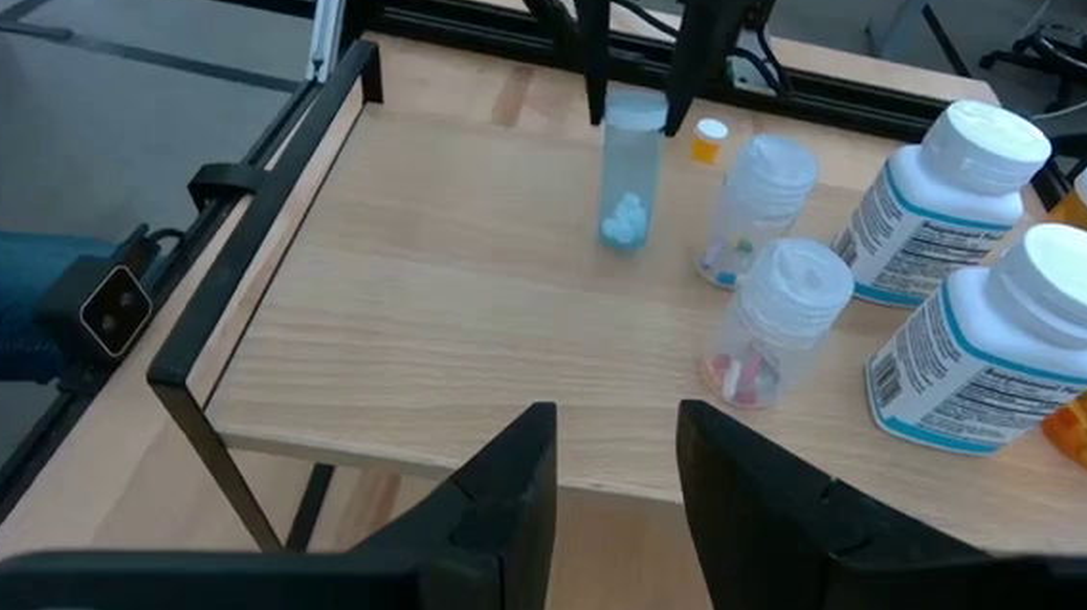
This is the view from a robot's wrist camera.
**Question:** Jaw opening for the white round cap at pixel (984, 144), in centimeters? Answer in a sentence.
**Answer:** The width across the white round cap at pixel (984, 144) works out to 3.7cm.

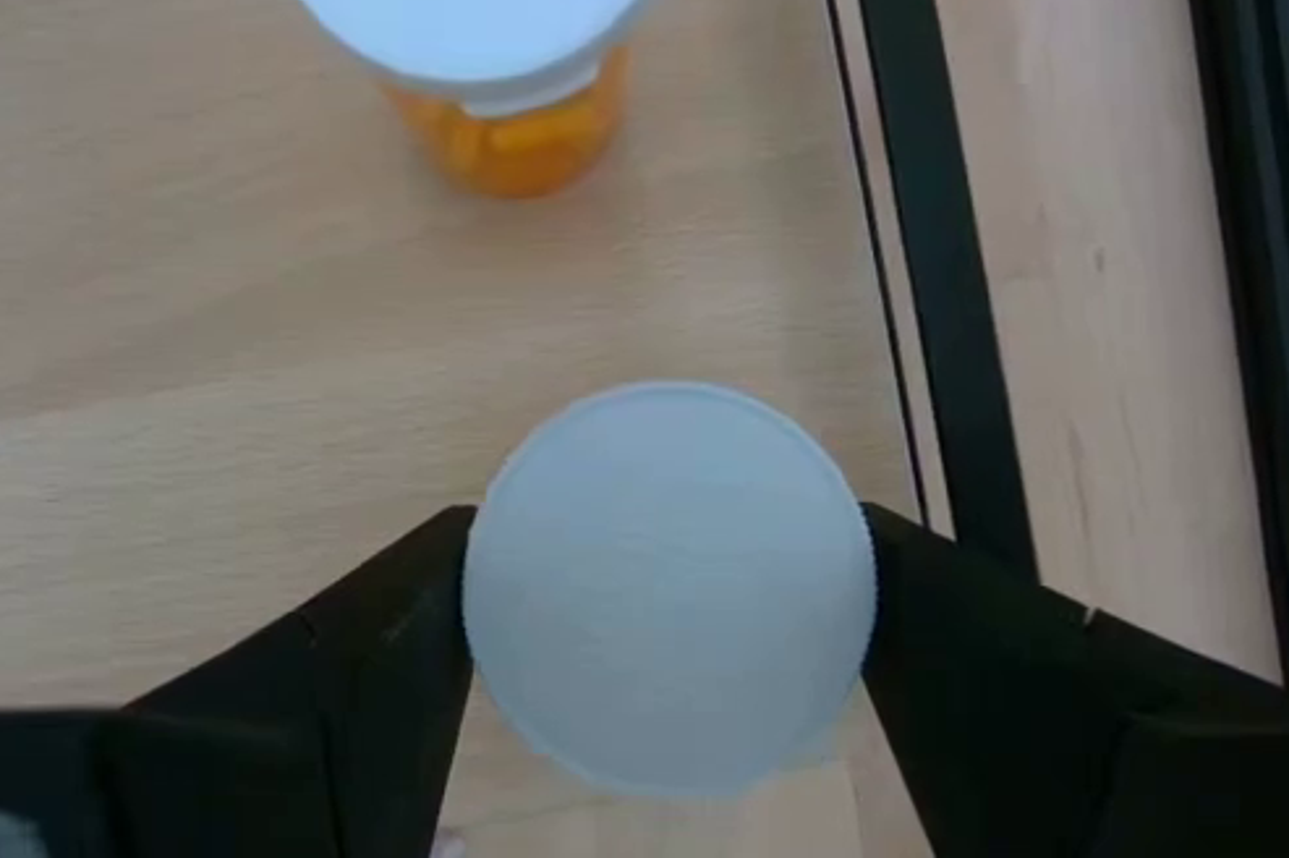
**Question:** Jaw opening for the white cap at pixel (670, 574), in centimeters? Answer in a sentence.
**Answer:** The width across the white cap at pixel (670, 574) works out to 4.2cm.

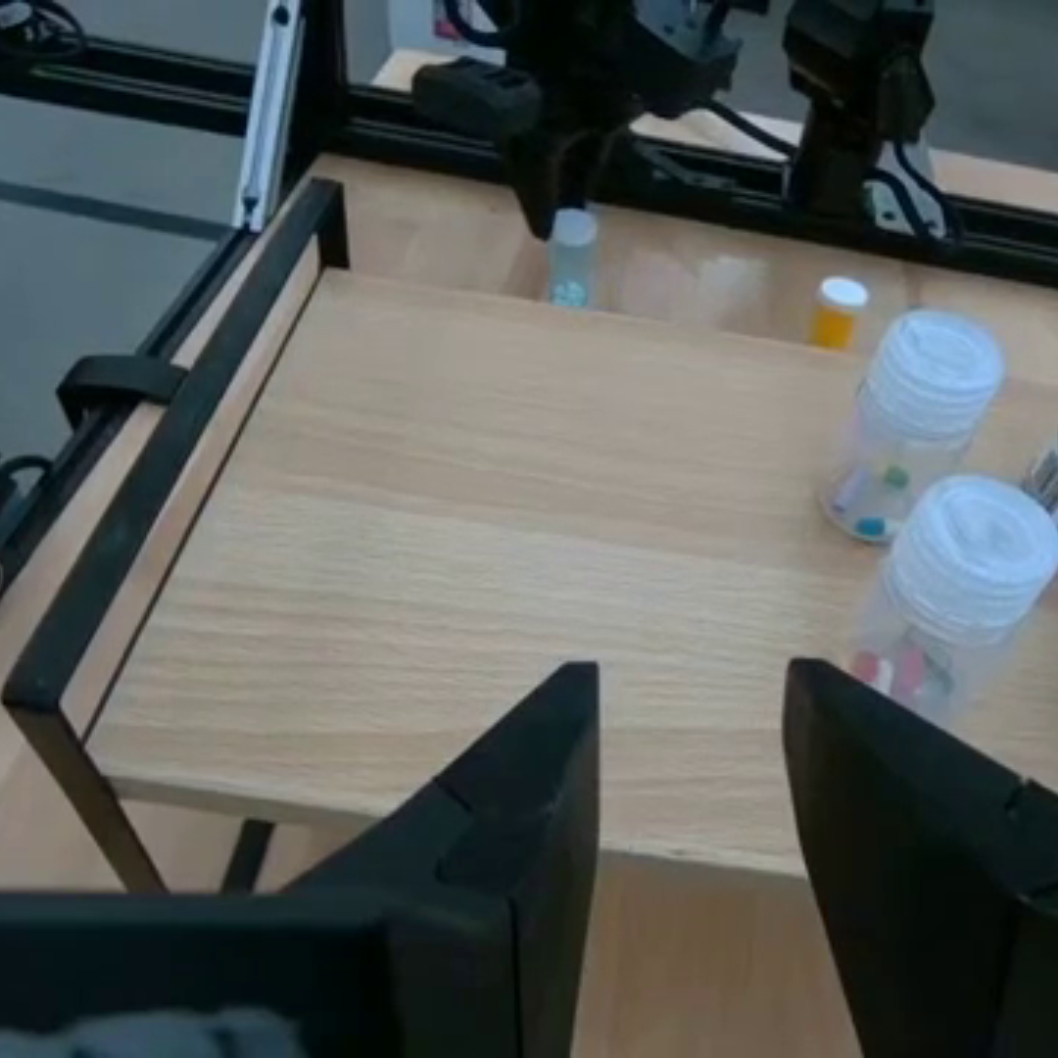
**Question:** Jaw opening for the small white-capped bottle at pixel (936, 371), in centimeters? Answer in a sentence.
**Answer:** The width across the small white-capped bottle at pixel (936, 371) works out to 3.1cm.

